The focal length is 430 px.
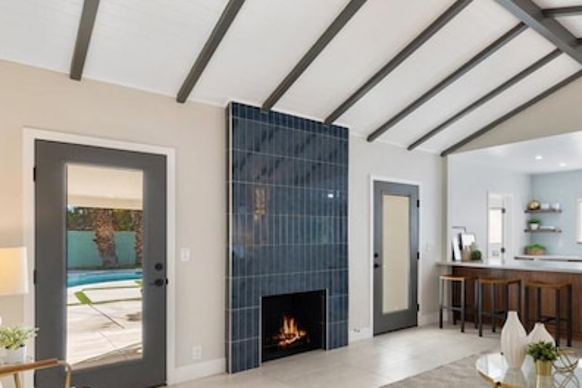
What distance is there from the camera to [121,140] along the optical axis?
4.01 meters

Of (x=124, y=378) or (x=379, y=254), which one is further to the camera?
(x=379, y=254)

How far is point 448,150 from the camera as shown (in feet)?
20.9

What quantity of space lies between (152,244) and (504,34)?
12.6 feet

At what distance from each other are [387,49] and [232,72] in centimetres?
143

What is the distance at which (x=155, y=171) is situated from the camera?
4138 mm

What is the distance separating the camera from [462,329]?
18.2 ft

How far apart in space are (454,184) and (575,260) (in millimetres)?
2675

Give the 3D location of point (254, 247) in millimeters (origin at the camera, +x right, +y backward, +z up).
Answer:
(-349, -4540, -573)

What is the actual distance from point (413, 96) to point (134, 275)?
3429 mm

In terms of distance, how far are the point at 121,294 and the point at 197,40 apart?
7.31 feet

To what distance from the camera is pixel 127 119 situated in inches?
160

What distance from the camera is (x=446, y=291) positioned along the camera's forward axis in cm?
623

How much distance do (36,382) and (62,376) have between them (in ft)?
0.56

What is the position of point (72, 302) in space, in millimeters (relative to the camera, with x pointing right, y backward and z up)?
(-1731, -3710, -894)

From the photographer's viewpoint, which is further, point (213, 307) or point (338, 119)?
point (338, 119)

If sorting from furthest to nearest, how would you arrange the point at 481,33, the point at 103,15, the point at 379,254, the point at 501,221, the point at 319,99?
the point at 501,221, the point at 379,254, the point at 319,99, the point at 481,33, the point at 103,15

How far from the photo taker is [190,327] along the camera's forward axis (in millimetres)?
4201

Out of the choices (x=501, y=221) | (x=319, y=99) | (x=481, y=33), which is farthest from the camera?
(x=501, y=221)

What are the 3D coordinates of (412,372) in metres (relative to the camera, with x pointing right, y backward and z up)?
(1.21, -3.99, -1.78)

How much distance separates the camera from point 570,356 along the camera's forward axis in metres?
2.69

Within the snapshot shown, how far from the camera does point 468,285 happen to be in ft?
20.0
